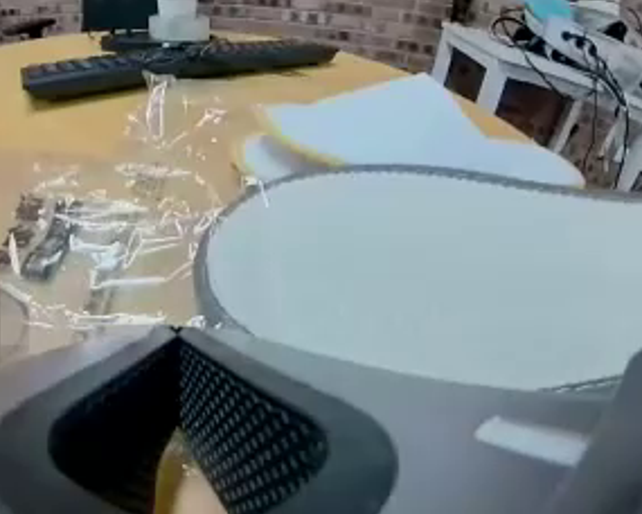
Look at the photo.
Determine whether pixel (440, 120) is located at a distance greater than 490 mm from the camera. No
Pixel (246, 91) is how far from the camera? 343 mm
Pixel (86, 125) closer than 100 mm to the lens? No
Guess how far pixel (170, 122) is from the lens. 251 mm
What's the depth of pixel (41, 95) in this frame? 224 mm
What's the depth to pixel (190, 77)? 335 mm
How far is pixel (381, 37) from where the picture was taken? 1450 mm
